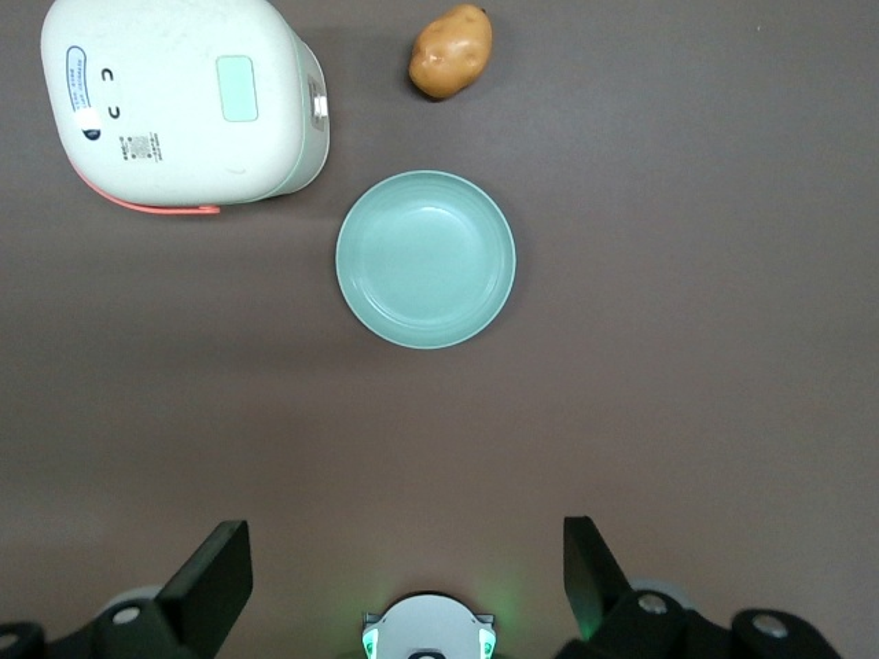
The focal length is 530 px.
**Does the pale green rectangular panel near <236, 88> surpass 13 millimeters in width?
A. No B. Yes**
B

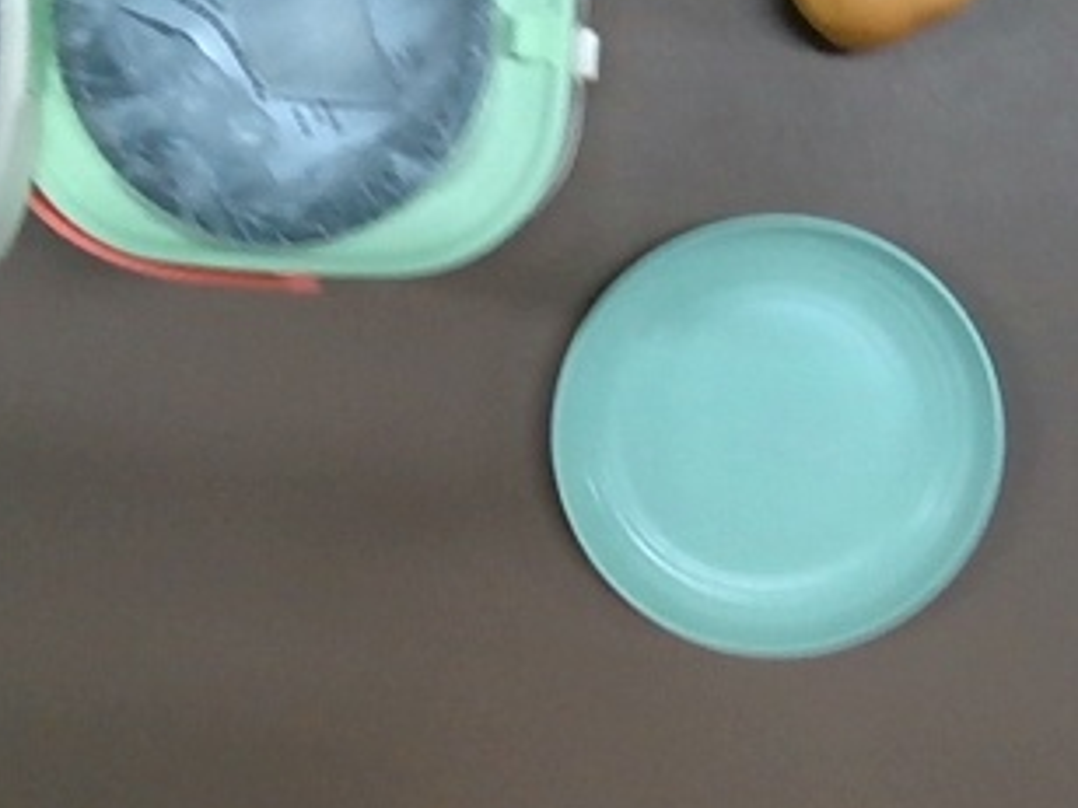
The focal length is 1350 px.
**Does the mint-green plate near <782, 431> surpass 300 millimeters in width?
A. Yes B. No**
B

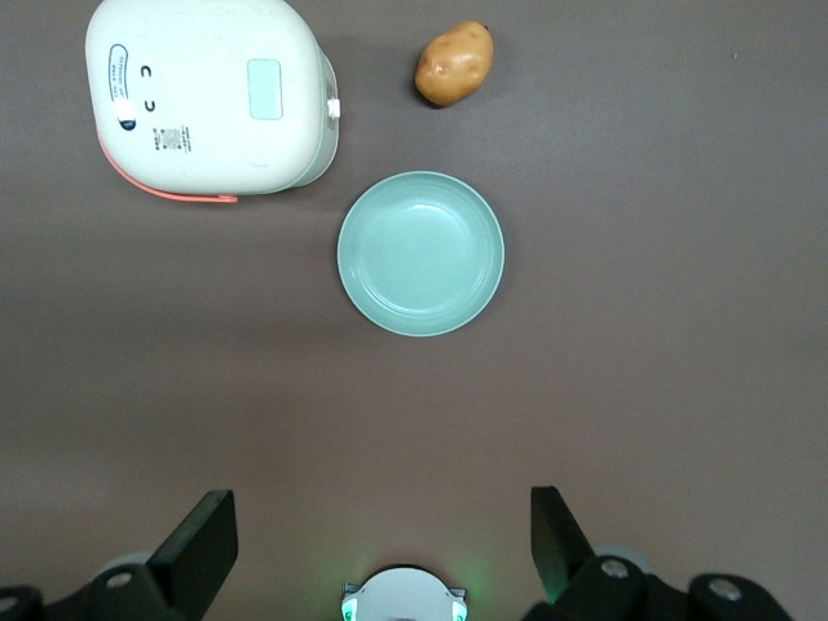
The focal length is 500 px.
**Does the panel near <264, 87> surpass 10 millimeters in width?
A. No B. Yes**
B

